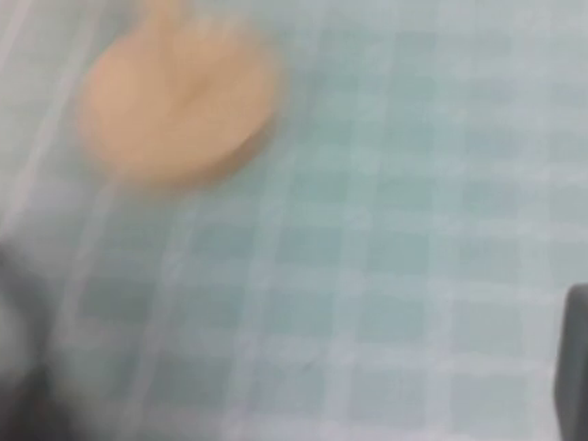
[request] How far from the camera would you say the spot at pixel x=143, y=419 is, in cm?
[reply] Somewhere near 35.1 centimeters.
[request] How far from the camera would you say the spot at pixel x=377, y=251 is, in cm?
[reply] Somewhere near 39.9 centimeters.
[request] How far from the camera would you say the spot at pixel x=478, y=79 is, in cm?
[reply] Somewhere near 46.5 centimeters.
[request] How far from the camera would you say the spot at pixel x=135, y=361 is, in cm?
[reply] Somewhere near 36.8 centimeters.
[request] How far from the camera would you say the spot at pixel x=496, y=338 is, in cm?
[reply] Somewhere near 36.9 centimeters.
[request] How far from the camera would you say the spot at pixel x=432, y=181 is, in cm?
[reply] Somewhere near 42.3 centimeters.
